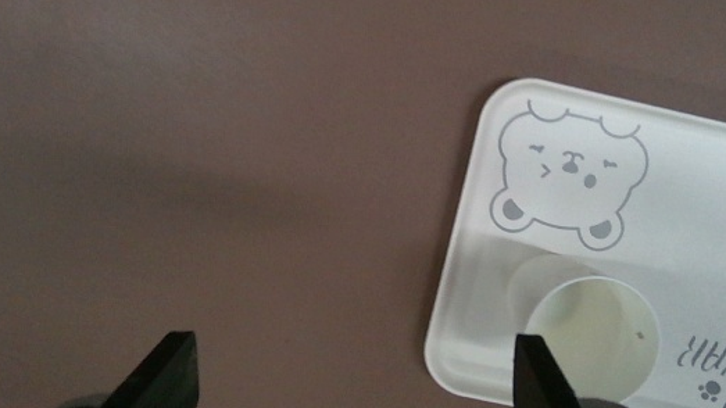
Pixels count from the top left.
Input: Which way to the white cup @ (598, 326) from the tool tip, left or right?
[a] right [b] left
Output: a
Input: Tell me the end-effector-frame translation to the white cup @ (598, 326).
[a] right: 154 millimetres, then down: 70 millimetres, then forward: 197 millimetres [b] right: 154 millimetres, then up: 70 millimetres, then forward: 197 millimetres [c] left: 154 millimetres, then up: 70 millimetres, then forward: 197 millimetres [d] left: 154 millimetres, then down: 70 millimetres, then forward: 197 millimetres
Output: a
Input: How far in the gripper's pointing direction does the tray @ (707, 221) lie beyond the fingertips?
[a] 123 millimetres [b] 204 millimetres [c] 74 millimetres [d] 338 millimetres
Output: b
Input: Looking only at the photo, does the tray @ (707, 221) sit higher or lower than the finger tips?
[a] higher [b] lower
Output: a
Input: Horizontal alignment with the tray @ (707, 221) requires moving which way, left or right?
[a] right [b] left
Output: a
